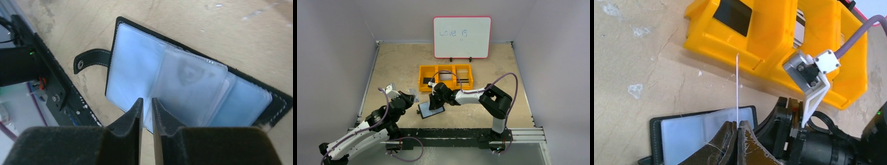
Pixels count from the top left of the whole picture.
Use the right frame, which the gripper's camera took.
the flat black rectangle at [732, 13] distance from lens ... 36.6 cm
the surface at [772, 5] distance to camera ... 35.5 cm
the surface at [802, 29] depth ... 45.3 cm
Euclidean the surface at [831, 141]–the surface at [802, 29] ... 26.7 cm
